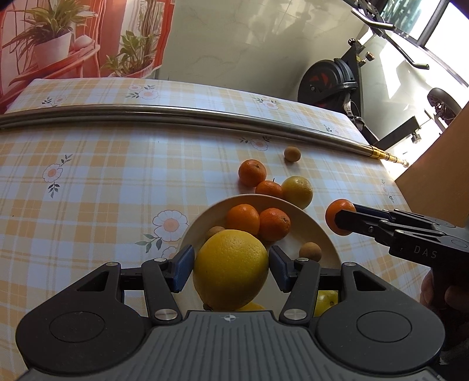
Is the width of the lemon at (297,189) over 30 mm? Return a boolean.
True
As the camera sees it, how much left or right, up or down, and forward or back does the orange at (243,216) need to travel to get to the lemon at (297,189)? In millimetres, please.
72 mm to the right, then 30 mm up, then 46 mm forward.
